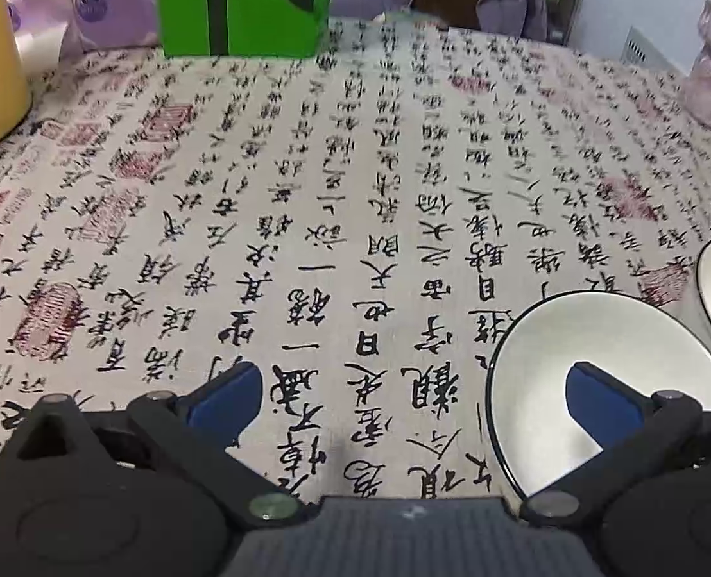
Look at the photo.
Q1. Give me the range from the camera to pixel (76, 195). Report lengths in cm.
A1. 31.6 centimeters from the camera.

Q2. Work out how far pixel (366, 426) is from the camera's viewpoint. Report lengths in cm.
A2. I'd say 22.2 centimeters.

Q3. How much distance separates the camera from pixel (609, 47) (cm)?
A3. Close to 138.6 centimeters.

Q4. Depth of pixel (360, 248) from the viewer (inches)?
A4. The depth is 11.5 inches.

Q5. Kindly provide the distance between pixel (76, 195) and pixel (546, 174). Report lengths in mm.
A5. It's about 367 millimeters.

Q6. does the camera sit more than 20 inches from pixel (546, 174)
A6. No

